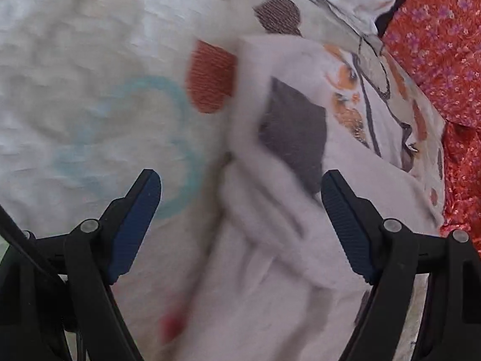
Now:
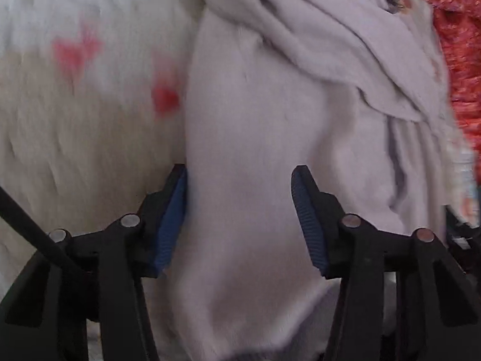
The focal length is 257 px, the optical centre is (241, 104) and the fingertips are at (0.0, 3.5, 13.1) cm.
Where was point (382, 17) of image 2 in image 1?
[392, 178]
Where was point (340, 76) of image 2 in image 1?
[331, 282]
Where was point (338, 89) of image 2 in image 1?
[324, 293]
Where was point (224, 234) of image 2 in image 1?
out of view
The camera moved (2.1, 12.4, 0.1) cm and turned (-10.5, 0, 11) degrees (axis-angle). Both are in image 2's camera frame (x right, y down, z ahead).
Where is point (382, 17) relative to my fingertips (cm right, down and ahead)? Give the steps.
Same point in image 1: (392, 178)
Lens distortion: too large to triangulate
Estimated depth: about 26.9 cm
Right of the camera: about 17.4 cm
Down from the camera: about -10.6 cm
From the fingertips = (right, down, depth) - fingertips = (17.4, -10.6, 26.9) - (0.0, 3.5, 13.1) = (17.4, -14.1, 13.8) cm
Would closing now pinch that exact spot? no
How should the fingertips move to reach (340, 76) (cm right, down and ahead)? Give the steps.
Same point in image 1: (331, 282)
Lens distortion: too large to triangulate
Estimated depth: about 19.1 cm
Right of the camera: about 7.8 cm
Down from the camera: about -2.2 cm
From the fingertips = (right, down, depth) - fingertips = (7.8, -2.2, 19.1) - (0.0, 3.5, 13.1) = (7.8, -5.7, 6.0) cm
Would closing now pinch that exact spot? no
